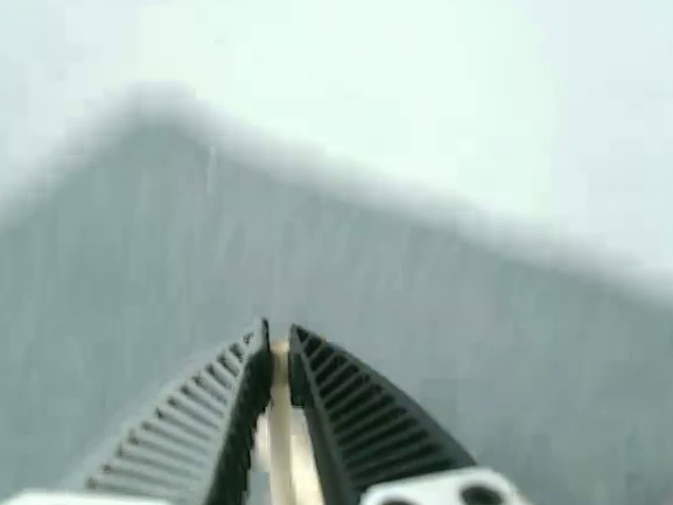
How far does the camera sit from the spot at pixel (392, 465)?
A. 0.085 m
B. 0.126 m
A
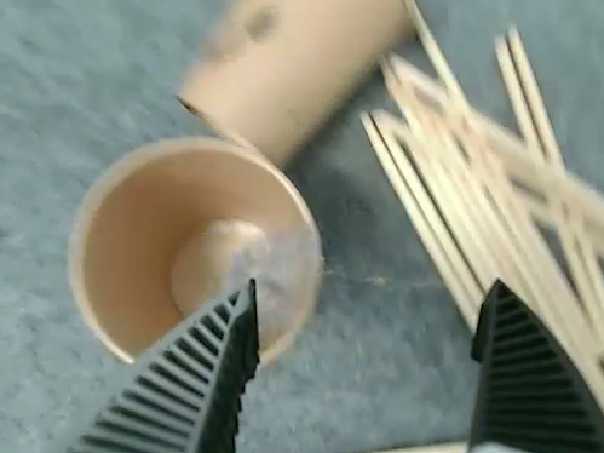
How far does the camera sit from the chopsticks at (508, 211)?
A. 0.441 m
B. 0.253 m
B
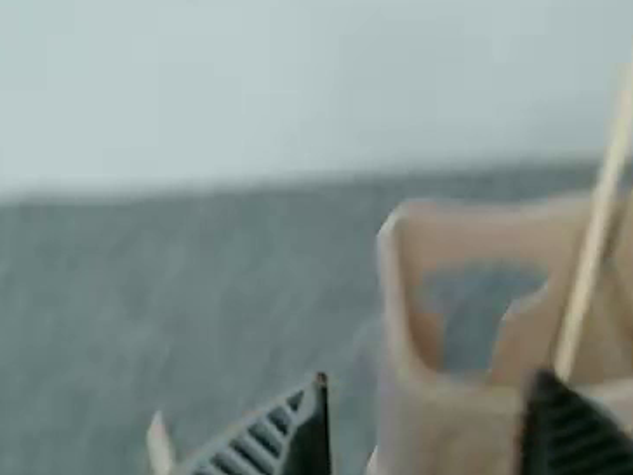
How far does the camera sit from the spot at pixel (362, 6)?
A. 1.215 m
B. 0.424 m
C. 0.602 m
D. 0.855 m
B
